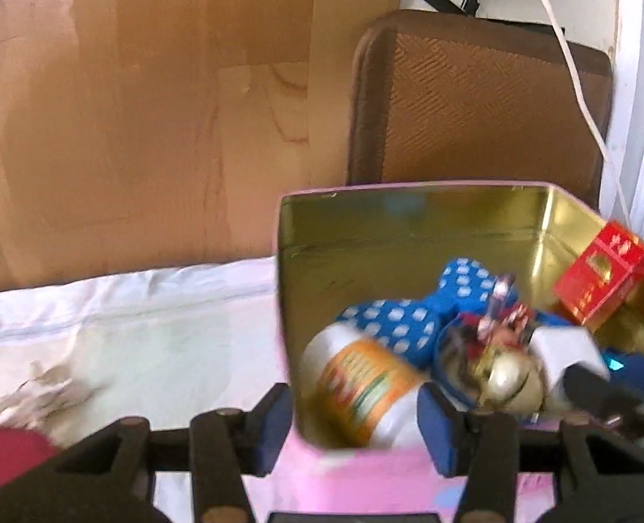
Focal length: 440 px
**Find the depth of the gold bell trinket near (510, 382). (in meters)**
0.232 meters.

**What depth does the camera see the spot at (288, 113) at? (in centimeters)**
41.6 centimeters.

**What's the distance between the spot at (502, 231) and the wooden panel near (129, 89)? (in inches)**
16.5 inches.

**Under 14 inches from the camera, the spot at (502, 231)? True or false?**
False.

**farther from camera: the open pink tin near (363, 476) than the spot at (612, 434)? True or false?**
True.

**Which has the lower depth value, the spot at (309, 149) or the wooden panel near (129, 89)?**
The wooden panel near (129, 89).

